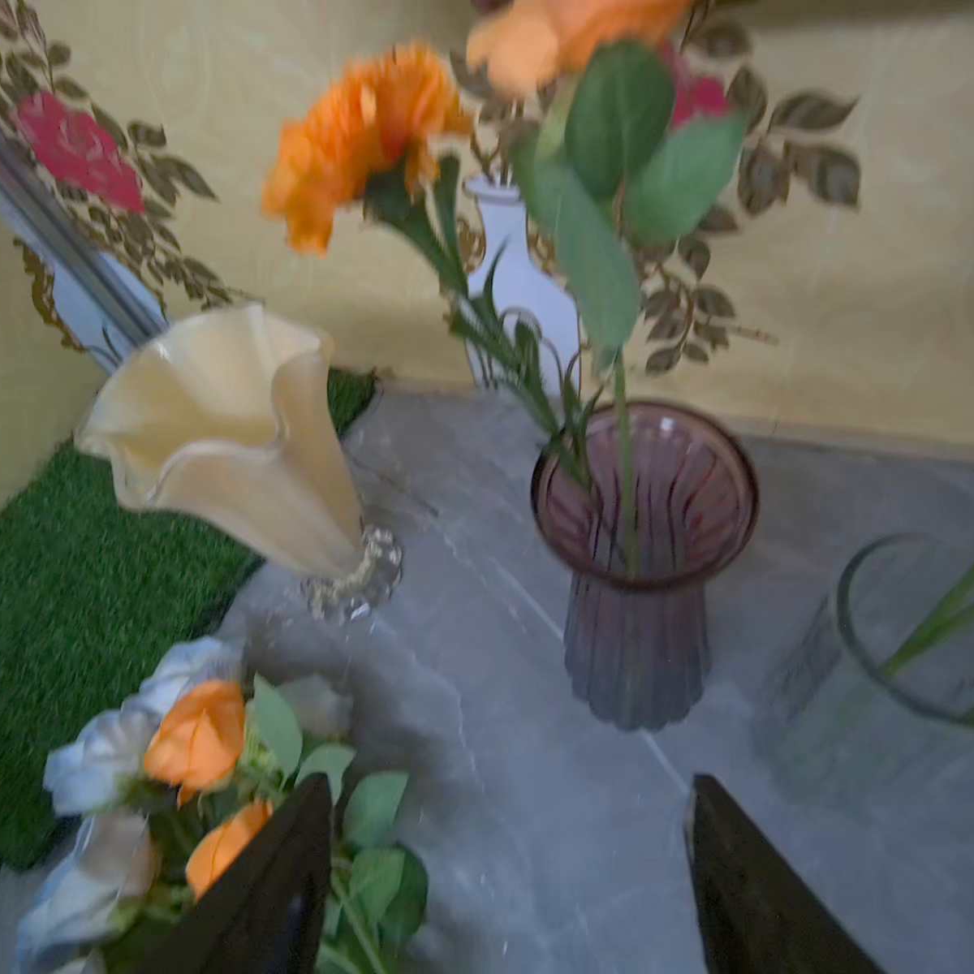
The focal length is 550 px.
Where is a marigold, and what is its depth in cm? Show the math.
Pixel: (393, 103)
Edge pixels: (263, 210), (452, 80)
Apparent size = √((452 − 263)² + (210 − 80)²) = 229 px
Real size ≈ 7.3 cm
Distance = focal length × real size / apparent size = 550 × 7.3 / 229 = 17.5 cm
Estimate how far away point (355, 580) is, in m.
0.469
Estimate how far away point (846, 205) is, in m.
0.373
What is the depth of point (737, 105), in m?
0.349
